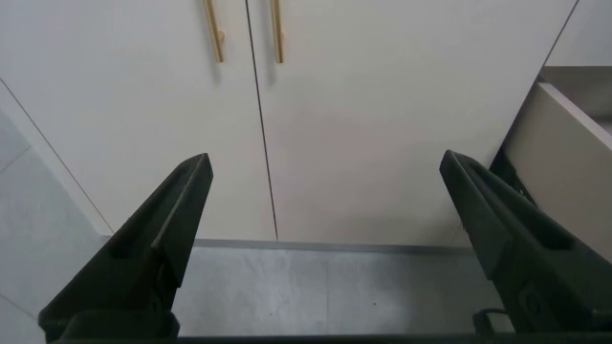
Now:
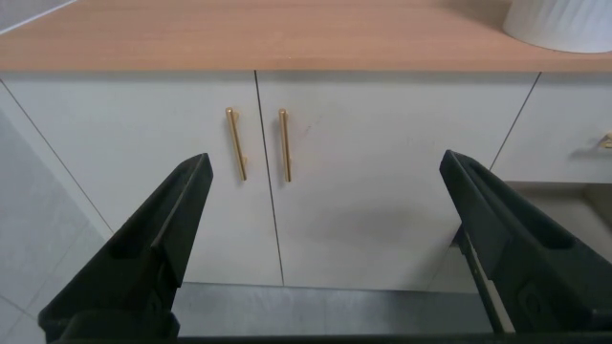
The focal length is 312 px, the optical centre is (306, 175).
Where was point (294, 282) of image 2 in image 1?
[289, 237]
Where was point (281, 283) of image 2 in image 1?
[274, 237]
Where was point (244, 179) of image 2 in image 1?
[220, 60]
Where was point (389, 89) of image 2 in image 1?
out of view
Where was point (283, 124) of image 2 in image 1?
out of view
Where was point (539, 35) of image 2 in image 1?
out of view
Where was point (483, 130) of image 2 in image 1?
out of view
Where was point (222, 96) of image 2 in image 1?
out of view
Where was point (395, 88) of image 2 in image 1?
out of view
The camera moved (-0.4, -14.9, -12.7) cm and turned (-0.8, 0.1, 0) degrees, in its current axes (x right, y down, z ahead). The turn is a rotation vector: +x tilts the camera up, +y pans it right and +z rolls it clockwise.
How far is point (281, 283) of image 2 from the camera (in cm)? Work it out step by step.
In image 1: (274, 237)
Lens distortion: small
With the camera's turn undone = (274, 237) rotated by (0.8, -0.1, 0) degrees = (274, 232)
Disparity in y = 232 - 283 = -51 px
Pixels from centre = 232 - 175 = 57 px
Depth = (focal length * move down - pixels from centre * move ahead) / disparity = (312 * (-14.9) - 57 * (-12.7)) / (-51) = (-4648.8 - (-723.9)) / (-51) = -3924.9 / (-51) = 77.0 cm
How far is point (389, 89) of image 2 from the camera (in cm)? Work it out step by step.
In image 1: out of view, so can't triangulate
Estimated depth: about 40.1 cm
